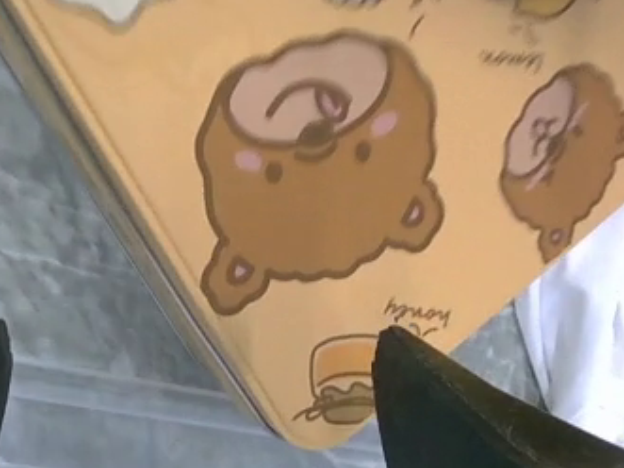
Lining my fingers up with the lid located at 351,144 takes a sideways move of 4.5 centimetres to the right.
The approach depth from the fingertips to the lid located at 351,144 is about 7.7 centimetres.
